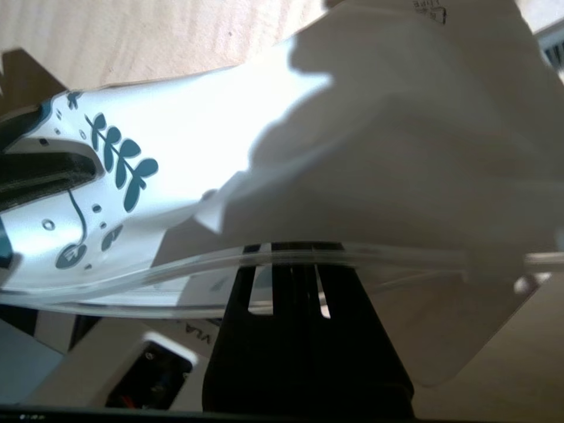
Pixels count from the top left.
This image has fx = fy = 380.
1. Distance from camera: which is greater, point (x=430, y=282) or point (x=126, y=396)?
point (x=126, y=396)
2. Depth to point (x=69, y=330), please. Report lengths in millimeters. Number only.
449
3. Is point (x=255, y=89) more than 300 millimetres from where the picture was taken? (yes/no)
no
4. camera to point (x=117, y=39) distance pls
Report lengths in millimeters. Number only.
176
5. Depth of point (x=536, y=199) from the viewer? Report lengths in millimeters. Number only.
146
